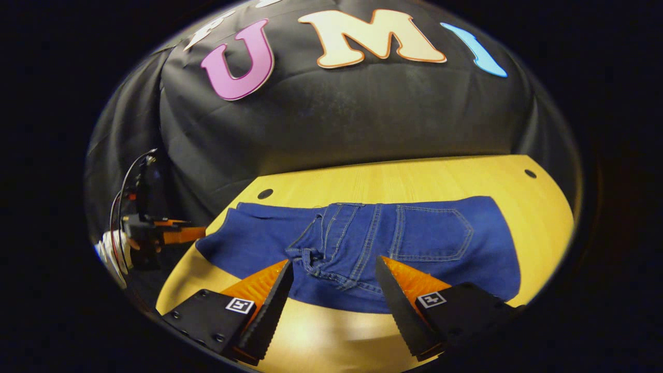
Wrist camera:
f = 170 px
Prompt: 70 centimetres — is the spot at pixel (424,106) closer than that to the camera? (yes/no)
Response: Yes.

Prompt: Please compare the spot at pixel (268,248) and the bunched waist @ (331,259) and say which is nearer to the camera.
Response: The bunched waist @ (331,259).

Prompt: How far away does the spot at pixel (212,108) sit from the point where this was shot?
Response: 40.1 centimetres.

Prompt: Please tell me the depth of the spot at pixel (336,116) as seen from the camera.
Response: 40.2 centimetres.

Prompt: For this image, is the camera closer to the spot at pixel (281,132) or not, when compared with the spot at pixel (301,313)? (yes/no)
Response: No.

